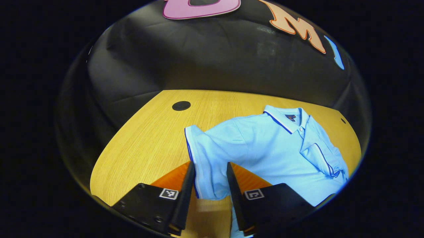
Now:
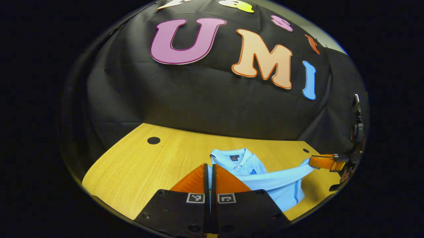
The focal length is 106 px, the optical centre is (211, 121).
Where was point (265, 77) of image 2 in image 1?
[303, 37]
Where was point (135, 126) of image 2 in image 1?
[154, 95]
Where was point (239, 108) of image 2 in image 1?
[286, 64]
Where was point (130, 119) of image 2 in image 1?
[146, 89]
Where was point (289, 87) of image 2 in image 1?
[324, 52]
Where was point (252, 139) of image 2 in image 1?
[297, 102]
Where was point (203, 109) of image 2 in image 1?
[244, 62]
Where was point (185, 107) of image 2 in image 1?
[220, 60]
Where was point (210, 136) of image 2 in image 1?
[255, 96]
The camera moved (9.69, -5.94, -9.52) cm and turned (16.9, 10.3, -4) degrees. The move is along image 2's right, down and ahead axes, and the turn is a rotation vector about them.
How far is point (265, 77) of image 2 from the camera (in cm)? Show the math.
Match in image 1: (303, 37)
Lens distortion: too large to triangulate
Estimated depth ≈ 37.5 cm
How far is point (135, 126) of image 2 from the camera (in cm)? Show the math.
Match in image 1: (154, 95)
Lens distortion: too large to triangulate
Estimated depth ≈ 45.6 cm
